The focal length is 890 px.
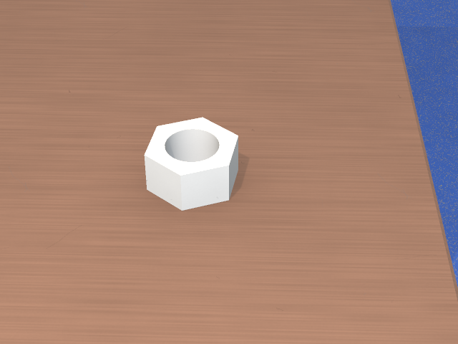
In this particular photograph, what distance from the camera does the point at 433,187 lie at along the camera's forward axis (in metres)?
0.414

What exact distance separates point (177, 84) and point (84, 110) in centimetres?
5.3

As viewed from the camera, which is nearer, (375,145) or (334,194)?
(334,194)

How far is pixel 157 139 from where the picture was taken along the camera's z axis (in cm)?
40.7

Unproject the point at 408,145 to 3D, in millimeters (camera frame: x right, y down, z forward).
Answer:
(88, -13, 437)

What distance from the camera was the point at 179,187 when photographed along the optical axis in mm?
391

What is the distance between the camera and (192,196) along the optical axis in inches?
15.60

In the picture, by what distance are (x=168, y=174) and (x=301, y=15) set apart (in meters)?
0.188

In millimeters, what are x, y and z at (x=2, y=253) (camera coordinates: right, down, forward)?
(-96, 34, 378)

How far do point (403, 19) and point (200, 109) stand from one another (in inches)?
69.68

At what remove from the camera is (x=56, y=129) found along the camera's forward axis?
44.8cm

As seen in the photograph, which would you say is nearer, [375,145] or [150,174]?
[150,174]

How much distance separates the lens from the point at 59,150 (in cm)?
43.4

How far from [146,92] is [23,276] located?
0.142m

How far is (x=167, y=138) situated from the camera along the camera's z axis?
40.7 cm

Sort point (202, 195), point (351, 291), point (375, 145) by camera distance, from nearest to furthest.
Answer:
point (351, 291)
point (202, 195)
point (375, 145)

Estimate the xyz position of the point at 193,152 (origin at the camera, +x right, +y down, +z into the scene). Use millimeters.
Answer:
(-17, -9, 422)

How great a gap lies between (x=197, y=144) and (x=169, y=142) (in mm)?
15

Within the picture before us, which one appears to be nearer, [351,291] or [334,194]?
[351,291]

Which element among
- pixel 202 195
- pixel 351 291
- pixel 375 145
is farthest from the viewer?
pixel 375 145

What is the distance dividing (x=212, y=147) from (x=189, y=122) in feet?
0.052

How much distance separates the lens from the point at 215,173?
1.287 feet

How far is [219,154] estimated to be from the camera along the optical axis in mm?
398
